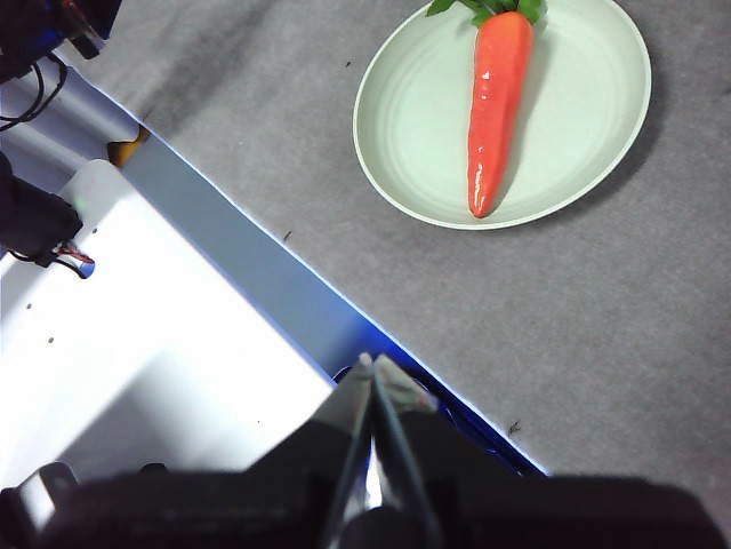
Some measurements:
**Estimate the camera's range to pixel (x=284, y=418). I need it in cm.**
35.8 cm

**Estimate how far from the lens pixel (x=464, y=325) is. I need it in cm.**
33.7 cm

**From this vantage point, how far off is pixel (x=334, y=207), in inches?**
15.7 in

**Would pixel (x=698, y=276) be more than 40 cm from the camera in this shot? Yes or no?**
No

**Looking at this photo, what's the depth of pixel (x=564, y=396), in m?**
0.303 m

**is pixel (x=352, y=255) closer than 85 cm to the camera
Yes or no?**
Yes

